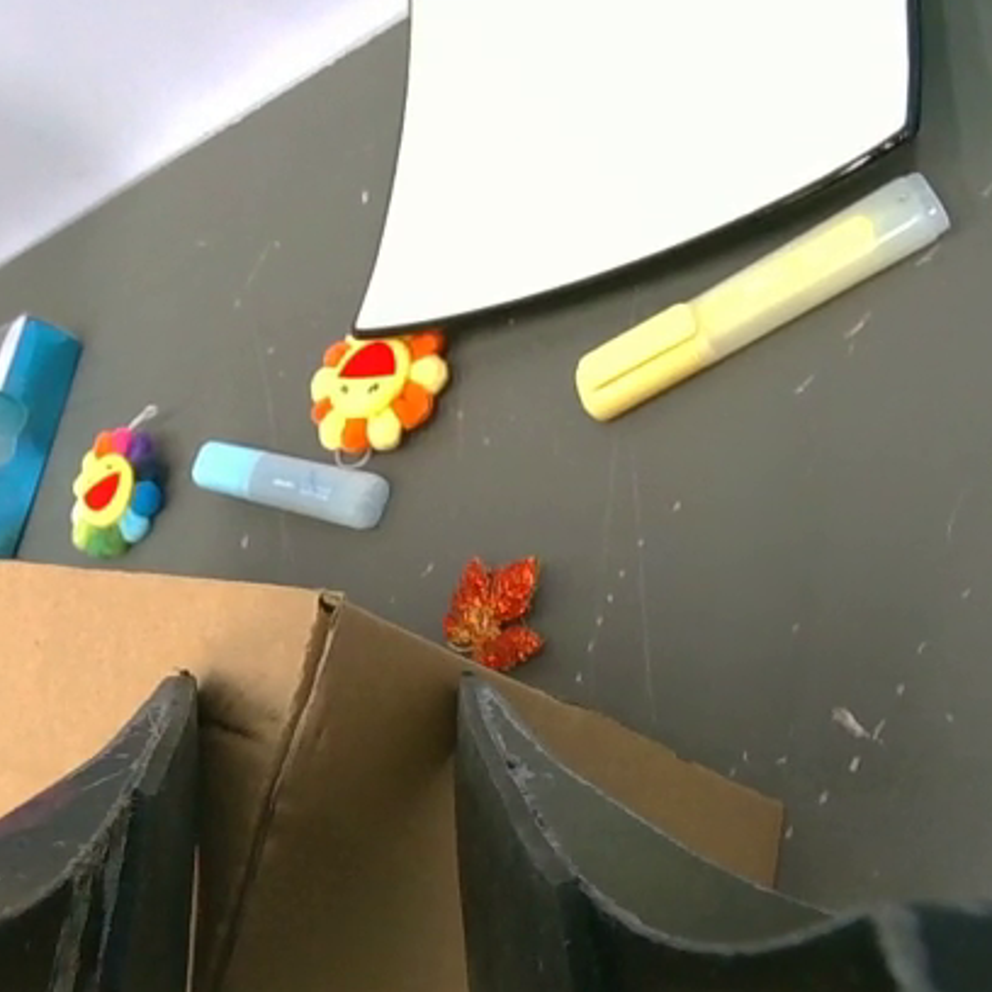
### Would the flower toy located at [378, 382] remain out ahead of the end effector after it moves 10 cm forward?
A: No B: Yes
B

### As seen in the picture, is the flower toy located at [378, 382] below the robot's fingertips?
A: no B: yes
A

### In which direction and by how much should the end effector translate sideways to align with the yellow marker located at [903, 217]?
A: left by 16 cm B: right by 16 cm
B

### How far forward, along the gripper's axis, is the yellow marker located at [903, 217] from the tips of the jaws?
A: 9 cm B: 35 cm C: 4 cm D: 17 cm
D

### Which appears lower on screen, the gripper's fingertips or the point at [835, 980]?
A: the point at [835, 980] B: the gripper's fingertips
A

